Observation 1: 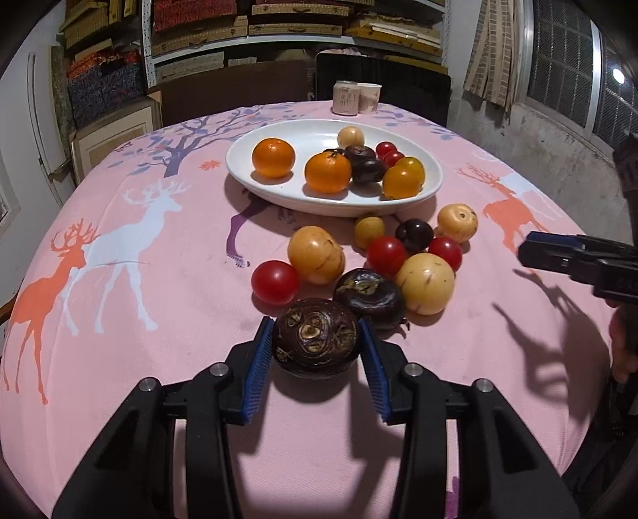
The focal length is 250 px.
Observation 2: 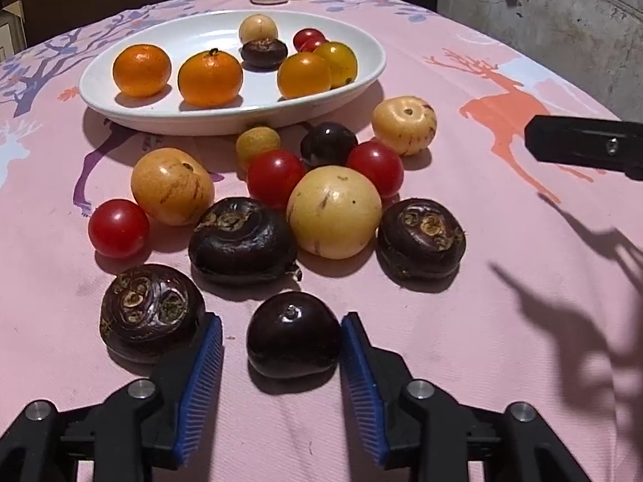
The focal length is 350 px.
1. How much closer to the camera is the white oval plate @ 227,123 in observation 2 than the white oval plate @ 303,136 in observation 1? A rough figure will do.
153 millimetres
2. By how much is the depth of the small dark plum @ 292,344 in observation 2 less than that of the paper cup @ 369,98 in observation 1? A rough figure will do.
410 millimetres
